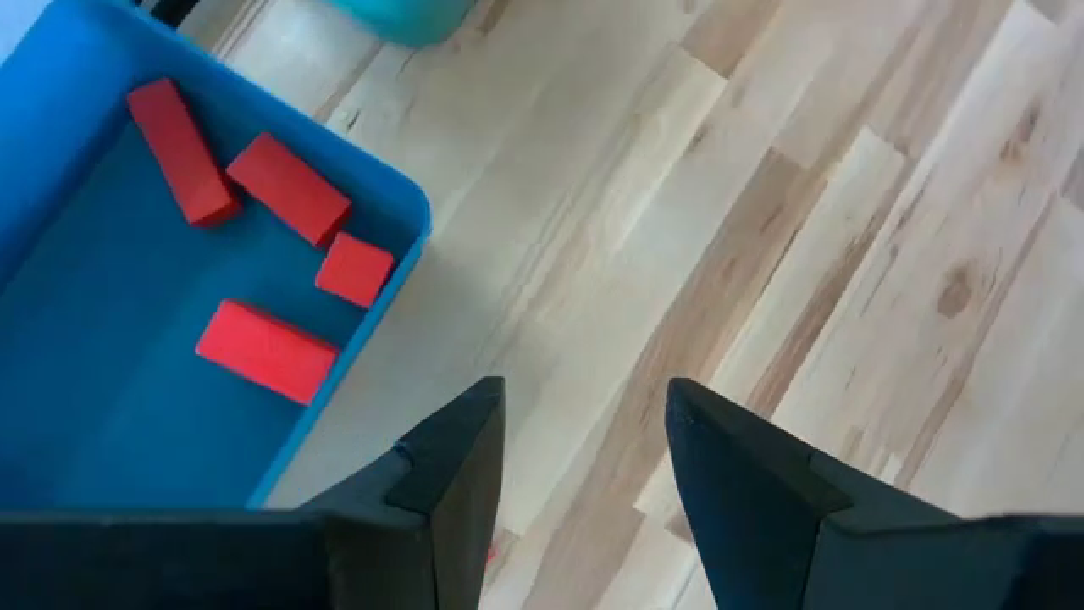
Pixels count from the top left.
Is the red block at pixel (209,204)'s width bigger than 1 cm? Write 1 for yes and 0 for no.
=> 1
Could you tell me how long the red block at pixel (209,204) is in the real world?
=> About 7.8 cm.
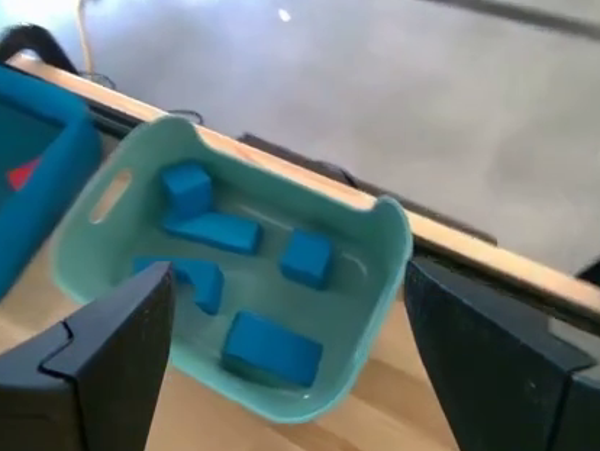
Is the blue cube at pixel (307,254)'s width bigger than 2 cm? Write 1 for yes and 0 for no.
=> 1
